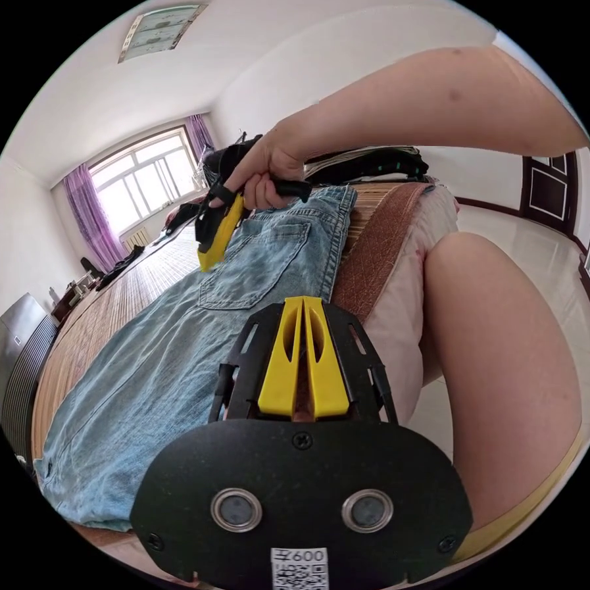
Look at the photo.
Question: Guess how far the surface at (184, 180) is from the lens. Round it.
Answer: 427cm

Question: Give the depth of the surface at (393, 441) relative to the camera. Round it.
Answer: 4cm

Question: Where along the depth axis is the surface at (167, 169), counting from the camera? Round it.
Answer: 384cm

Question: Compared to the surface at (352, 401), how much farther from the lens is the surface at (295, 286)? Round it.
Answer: 28cm

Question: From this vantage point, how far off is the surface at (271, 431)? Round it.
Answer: 5cm

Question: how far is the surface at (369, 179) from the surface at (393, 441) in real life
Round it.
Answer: 121cm

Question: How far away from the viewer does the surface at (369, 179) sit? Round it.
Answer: 93cm

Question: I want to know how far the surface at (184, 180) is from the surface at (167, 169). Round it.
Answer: 63cm

